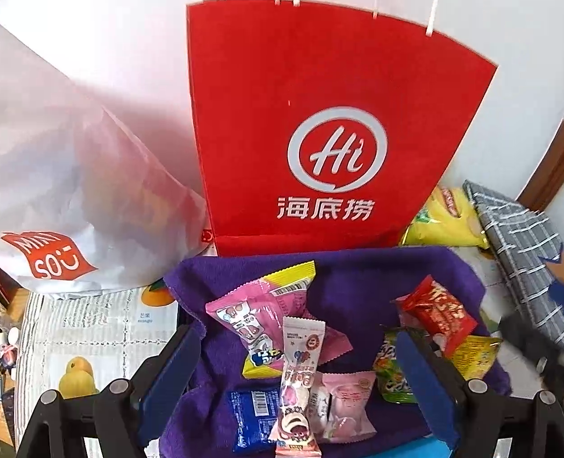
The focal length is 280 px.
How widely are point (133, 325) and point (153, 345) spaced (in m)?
0.035

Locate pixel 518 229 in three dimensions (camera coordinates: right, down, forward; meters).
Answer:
(0.451, -0.012, 0.388)

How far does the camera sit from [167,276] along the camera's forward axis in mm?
259

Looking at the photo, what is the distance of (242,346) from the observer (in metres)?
0.251

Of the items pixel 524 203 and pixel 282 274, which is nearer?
pixel 282 274

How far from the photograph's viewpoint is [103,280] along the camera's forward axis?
0.789 ft

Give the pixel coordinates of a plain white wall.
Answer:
[123,23]

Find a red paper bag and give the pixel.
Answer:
(330,140)

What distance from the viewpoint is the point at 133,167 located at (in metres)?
0.218

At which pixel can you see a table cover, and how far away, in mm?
(78, 347), 228 mm

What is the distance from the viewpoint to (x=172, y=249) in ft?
0.901

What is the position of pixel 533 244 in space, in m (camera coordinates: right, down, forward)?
(0.485, 0.015, 0.371)

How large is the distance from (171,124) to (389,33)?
252mm

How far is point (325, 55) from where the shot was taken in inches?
6.00

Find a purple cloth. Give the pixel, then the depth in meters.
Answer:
(362, 284), 0.305 meters

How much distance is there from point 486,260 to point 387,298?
21.5 cm

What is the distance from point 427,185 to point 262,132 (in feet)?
0.556

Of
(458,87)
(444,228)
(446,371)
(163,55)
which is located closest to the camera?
(446,371)

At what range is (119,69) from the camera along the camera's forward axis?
229 mm

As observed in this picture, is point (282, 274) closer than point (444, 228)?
Yes

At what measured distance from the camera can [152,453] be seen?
17.1 centimetres
